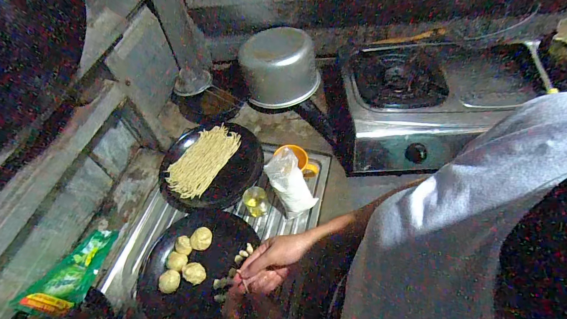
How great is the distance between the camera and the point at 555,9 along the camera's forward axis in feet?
1.962

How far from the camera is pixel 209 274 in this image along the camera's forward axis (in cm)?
59.6

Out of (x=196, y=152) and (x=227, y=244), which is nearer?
(x=227, y=244)

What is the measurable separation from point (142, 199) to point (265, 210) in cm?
29.5

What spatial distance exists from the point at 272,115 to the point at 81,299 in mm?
595

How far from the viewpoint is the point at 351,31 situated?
2.152 ft

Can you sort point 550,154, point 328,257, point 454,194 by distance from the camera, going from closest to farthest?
point 550,154 → point 454,194 → point 328,257

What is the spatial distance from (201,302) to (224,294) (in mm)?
46

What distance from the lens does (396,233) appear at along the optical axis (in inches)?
10.32

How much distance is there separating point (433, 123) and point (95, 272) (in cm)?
77.7

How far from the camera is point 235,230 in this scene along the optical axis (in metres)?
0.636

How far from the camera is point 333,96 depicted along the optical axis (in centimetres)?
73.6

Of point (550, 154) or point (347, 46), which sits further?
point (347, 46)

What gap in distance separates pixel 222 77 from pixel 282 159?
1.067ft

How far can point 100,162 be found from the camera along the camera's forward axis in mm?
655

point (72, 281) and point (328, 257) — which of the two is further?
point (72, 281)

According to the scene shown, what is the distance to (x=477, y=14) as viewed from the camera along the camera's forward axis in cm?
56.2

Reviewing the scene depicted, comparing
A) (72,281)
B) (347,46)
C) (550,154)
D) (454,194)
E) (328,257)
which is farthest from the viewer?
(347,46)

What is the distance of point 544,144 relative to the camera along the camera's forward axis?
210mm

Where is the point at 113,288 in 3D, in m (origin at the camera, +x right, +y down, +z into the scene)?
(-0.339, 0.257, 0.576)

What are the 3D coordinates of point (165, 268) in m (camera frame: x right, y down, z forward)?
(-0.242, 0.223, 0.591)

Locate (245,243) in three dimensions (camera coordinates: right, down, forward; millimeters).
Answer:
(-82, 181, 619)

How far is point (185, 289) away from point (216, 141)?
368mm
